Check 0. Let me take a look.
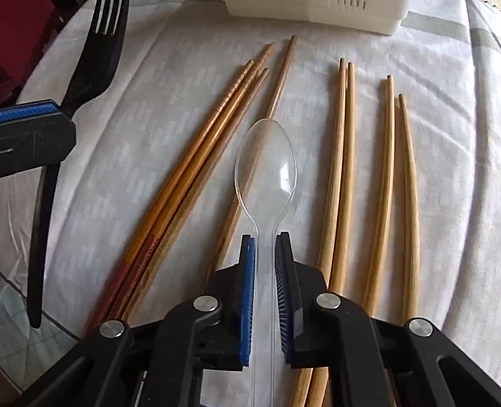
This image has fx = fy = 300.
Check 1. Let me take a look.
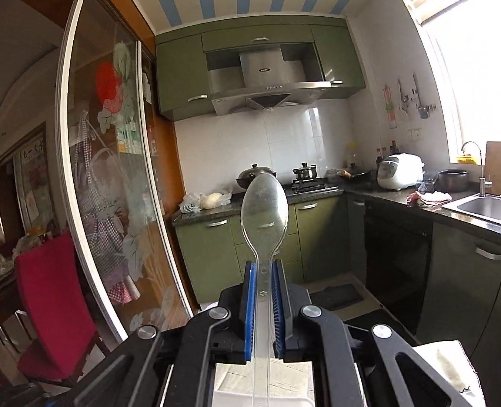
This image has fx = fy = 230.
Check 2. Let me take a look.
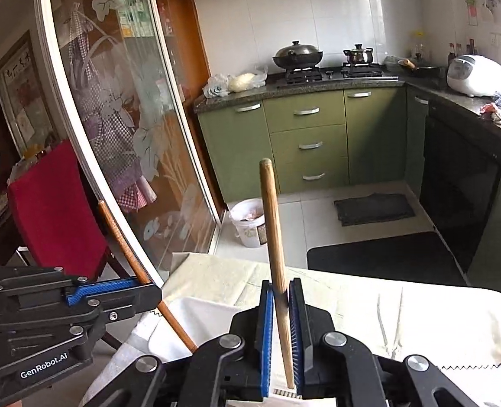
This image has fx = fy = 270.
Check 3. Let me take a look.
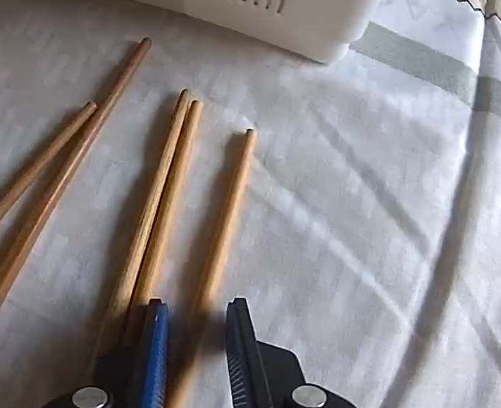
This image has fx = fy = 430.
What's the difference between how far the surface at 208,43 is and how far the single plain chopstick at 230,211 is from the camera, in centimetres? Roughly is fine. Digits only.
2
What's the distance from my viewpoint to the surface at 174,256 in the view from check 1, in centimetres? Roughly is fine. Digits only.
148
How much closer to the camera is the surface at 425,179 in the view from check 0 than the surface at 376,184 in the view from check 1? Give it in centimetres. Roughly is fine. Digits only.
131
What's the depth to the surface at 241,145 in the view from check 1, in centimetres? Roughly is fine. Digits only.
203
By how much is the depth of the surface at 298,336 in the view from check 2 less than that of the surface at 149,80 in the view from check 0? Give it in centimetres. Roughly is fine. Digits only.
12
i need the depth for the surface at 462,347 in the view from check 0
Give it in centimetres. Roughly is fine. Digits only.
12
